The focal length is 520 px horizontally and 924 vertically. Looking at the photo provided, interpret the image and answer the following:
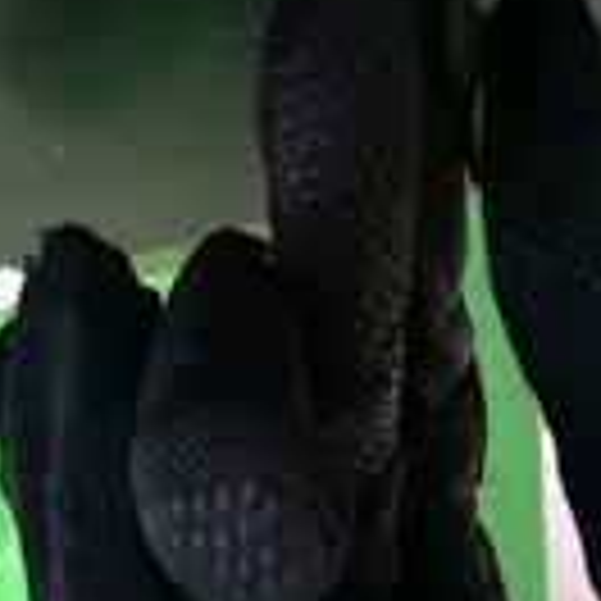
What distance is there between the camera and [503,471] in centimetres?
139.8

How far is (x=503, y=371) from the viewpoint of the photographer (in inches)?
54.95

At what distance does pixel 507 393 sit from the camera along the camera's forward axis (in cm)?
139.9

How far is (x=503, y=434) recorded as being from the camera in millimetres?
1398
